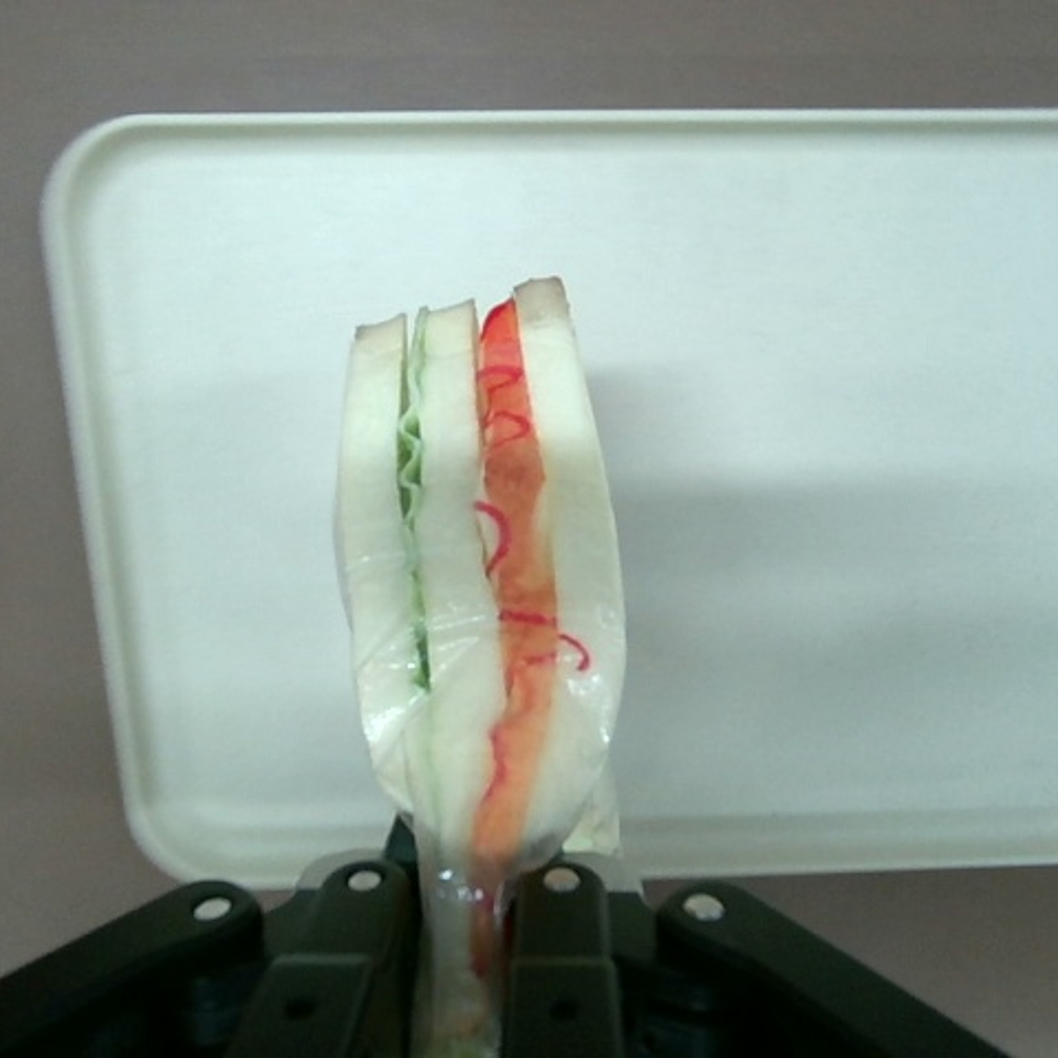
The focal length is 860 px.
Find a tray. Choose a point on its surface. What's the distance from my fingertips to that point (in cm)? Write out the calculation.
Where the fingertips would meet: pixel (489, 814), depth ~ 16.3 cm
Tray: pixel (900, 441), depth ~ 29.6 cm
Ahead = object depth - fingertip depth = 29.6 - 16.3 = 13.3 cm
Right of the fingertips ~ 13.3 cm
Down from the fingertips ~ -8.7 cm
Total distance = sqrt(ahead**2 + right**2 + down**2) = sqrt(13.3**2 + 13.3**2 + (-8.7)**2) = 20.7 cm
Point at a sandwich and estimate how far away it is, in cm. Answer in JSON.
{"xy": [483, 596], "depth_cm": 13.7}
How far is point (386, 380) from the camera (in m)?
0.158
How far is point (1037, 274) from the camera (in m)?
0.284
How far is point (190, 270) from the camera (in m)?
0.277
